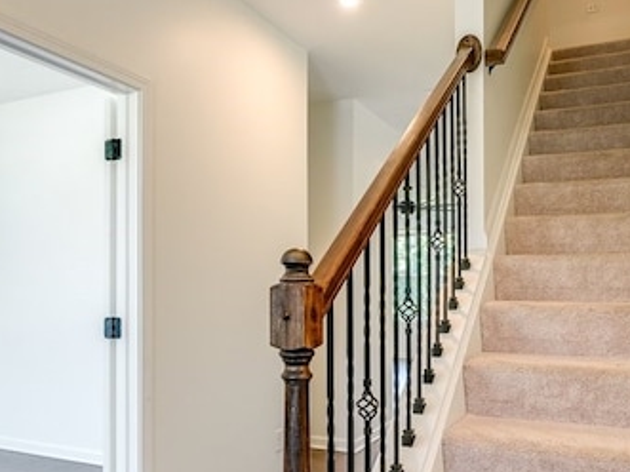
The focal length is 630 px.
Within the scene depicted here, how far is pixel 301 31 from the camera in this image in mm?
3613

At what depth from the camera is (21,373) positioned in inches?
186

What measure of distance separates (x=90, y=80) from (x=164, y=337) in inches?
41.5

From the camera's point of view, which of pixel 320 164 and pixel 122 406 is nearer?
pixel 122 406

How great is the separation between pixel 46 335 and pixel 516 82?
3692mm

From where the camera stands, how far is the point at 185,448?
2.68 meters

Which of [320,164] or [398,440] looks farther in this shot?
[320,164]

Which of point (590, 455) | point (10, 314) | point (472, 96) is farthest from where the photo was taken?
point (10, 314)

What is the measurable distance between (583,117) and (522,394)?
223 centimetres

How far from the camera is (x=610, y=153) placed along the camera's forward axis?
316 centimetres

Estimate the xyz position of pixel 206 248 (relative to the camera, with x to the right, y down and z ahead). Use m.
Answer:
(-0.51, 0.06, 2.91)

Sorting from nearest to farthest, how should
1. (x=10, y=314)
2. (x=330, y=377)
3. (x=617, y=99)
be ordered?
(x=330, y=377) → (x=617, y=99) → (x=10, y=314)

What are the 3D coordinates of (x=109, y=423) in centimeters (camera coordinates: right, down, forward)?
(-84, 76, 246)

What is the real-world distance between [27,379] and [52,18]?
3407 mm

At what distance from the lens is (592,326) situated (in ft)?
7.14

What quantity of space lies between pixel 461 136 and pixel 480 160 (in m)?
0.13

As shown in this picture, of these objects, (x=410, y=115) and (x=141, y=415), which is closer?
(x=141, y=415)

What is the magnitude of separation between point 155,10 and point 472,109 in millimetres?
1372

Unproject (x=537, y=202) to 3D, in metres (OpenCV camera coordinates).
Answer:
(1.03, -0.15, 2.99)

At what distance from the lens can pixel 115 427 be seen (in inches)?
96.4

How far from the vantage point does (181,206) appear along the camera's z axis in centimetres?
275

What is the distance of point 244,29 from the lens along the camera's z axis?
3265 mm

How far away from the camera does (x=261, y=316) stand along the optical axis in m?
3.35
